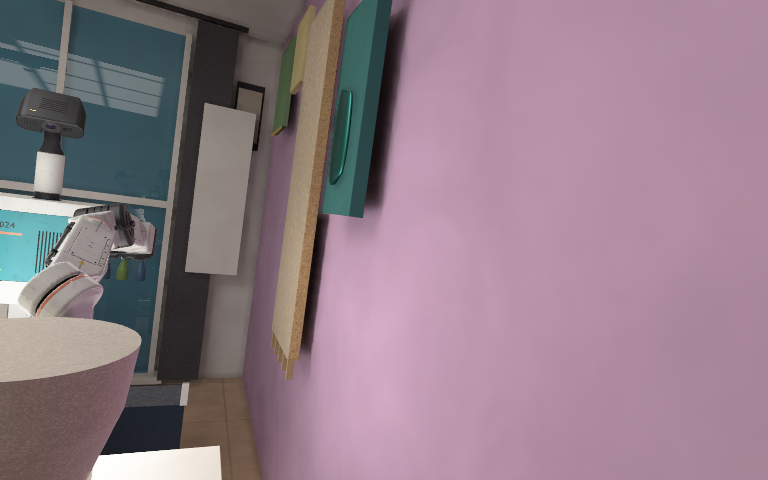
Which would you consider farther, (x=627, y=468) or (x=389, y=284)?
(x=389, y=284)

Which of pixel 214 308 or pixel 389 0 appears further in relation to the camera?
pixel 214 308

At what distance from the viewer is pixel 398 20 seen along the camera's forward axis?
44.80 inches

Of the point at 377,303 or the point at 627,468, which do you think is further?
the point at 377,303

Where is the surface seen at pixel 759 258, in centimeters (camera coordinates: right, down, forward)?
(31.4, 1.5, 35.0)

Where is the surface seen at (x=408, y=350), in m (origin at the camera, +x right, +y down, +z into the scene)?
(0.052, 0.234, 0.886)

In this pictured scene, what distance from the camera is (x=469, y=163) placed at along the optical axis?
2.473ft

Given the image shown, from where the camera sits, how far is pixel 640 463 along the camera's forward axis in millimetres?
421

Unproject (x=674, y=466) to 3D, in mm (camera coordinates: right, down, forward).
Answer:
(272, 212, 392)

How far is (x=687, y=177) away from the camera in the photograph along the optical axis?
40.9 cm

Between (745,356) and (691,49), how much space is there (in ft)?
0.97

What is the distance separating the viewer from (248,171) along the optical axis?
10.093 feet

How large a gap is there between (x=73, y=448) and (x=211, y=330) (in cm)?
301.4

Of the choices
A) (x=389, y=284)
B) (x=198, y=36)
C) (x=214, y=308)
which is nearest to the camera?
(x=389, y=284)

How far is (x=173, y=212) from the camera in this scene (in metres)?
3.05

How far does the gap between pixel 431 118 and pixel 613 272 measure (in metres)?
0.55

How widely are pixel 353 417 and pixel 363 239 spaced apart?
0.49m

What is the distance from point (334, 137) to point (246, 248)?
2313 millimetres

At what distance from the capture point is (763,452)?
334mm

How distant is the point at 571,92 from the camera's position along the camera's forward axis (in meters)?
0.56

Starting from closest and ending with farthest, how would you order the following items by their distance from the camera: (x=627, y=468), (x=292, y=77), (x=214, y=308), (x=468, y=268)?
(x=627, y=468) < (x=468, y=268) < (x=292, y=77) < (x=214, y=308)

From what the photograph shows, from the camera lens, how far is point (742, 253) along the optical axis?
14.21 inches

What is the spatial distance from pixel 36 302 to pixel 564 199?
74.0cm
